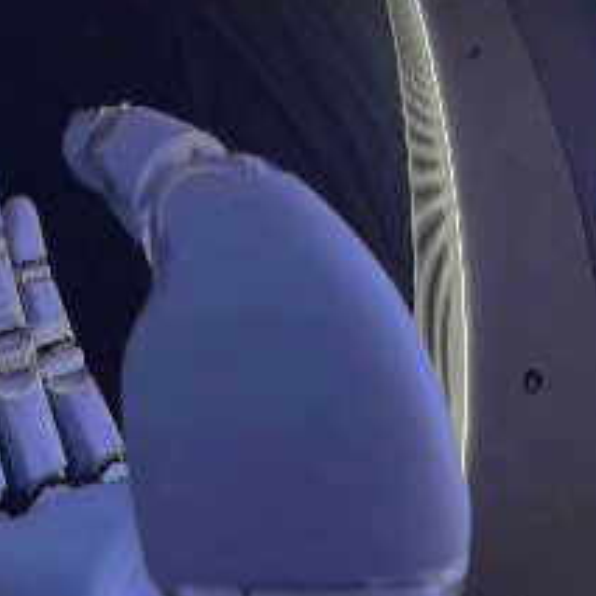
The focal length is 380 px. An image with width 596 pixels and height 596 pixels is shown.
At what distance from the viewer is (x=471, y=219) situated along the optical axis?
193.6cm

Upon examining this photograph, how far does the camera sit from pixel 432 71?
2253 mm

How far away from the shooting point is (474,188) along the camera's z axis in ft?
6.41

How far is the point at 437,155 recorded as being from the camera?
82.66 inches

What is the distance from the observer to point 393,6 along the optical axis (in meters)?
2.51
